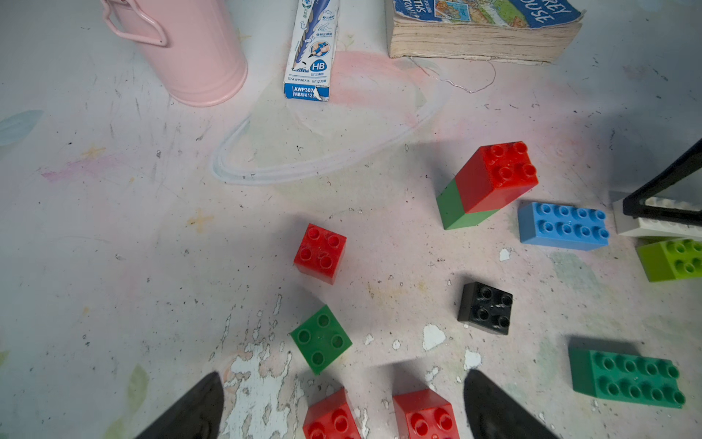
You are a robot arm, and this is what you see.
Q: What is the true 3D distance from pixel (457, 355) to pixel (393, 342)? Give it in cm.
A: Roughly 5.3 centimetres in a straight line.
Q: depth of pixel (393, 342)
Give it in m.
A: I'd say 0.207 metres.
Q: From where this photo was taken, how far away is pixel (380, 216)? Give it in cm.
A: 23.8 centimetres.
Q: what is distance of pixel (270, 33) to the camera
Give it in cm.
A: 29.9 centimetres from the camera.
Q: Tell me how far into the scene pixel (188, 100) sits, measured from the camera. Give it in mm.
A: Its depth is about 262 millimetres.
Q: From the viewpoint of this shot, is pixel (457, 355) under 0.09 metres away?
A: no
